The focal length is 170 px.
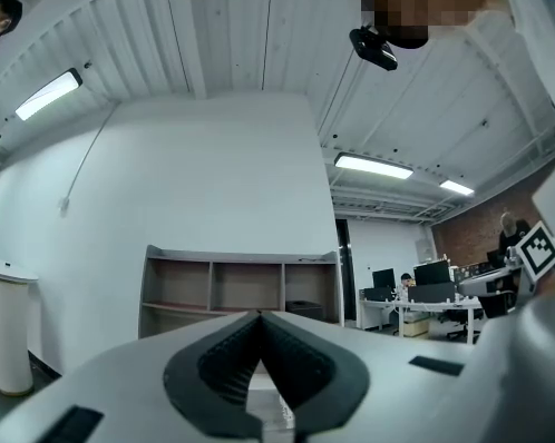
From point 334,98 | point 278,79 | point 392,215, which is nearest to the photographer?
point 278,79

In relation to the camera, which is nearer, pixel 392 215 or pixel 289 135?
pixel 289 135

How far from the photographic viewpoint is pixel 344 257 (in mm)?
4086

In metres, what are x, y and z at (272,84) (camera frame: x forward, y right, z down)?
(1.433, -0.017, -1.389)

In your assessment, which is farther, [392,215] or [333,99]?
[392,215]

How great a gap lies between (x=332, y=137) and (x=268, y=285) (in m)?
2.155

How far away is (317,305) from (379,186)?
11.406 feet

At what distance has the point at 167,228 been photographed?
811mm

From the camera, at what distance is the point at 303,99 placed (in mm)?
1481

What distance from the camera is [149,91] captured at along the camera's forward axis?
1243 millimetres

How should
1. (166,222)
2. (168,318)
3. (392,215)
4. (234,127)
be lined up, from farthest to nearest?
(392,215), (234,127), (166,222), (168,318)

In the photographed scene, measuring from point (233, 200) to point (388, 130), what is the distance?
2398 mm

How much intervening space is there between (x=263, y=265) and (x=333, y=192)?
8.865ft

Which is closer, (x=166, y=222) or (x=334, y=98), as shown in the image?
(x=166, y=222)

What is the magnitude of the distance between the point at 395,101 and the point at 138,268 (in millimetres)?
2870

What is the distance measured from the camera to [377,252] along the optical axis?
4212 millimetres

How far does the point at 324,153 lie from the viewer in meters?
2.302

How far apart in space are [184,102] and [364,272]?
185.99 inches

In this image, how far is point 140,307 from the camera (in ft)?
1.756

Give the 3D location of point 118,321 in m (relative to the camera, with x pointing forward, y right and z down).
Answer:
(0.578, -0.832, 0.536)

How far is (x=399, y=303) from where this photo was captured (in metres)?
2.423

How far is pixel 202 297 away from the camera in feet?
2.365

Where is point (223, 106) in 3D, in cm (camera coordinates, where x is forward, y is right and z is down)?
(126.0, -44.8, -101.8)
